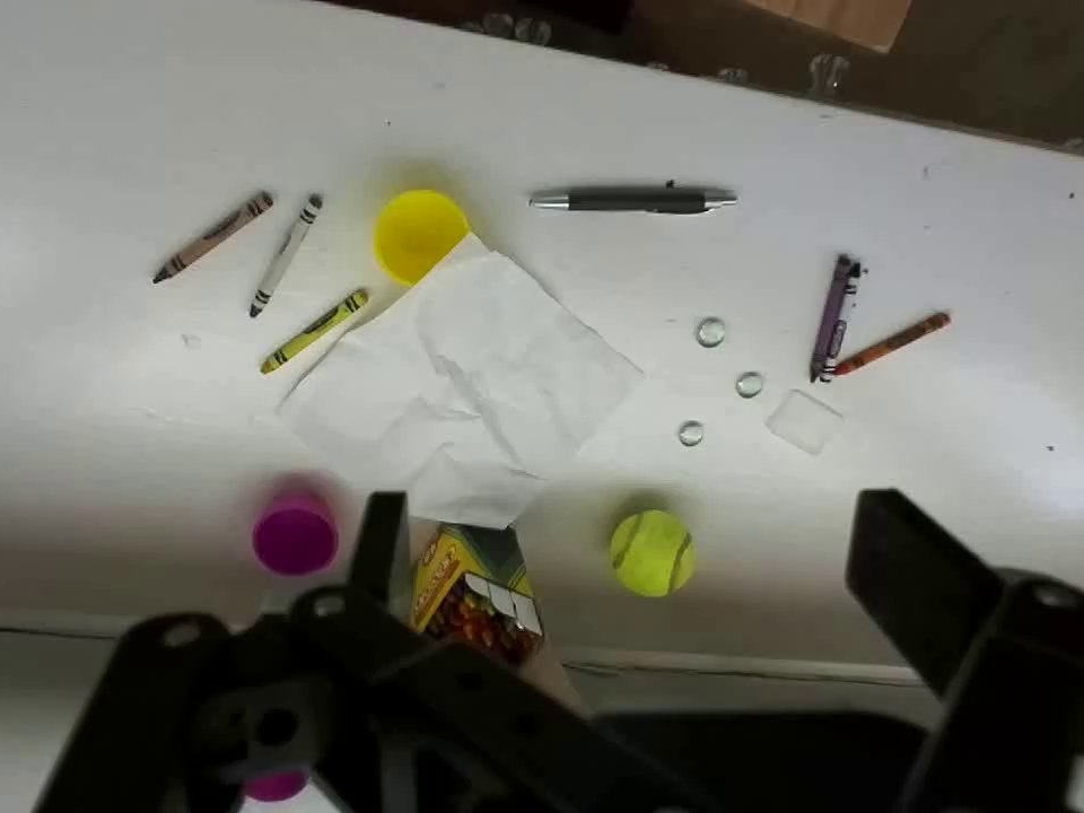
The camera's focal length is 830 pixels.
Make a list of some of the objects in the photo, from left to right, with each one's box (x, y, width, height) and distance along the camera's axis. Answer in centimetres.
brown crayon: [152, 191, 121, 92]; 51.4 cm
magenta plastic cup: [253, 493, 85, 83]; 58.1 cm
white paper napkin: [279, 236, 363, 291]; 58.1 cm
yellow plastic cup: [374, 190, 96, 97]; 52.2 cm
yellow crayon box: [411, 524, 132, 143]; 55.2 cm
black pen: [530, 187, 207, 28]; 53.7 cm
green tennis ball: [610, 510, 84, 87]; 62.7 cm
purple crayon: [810, 255, 55, 128]; 58.1 cm

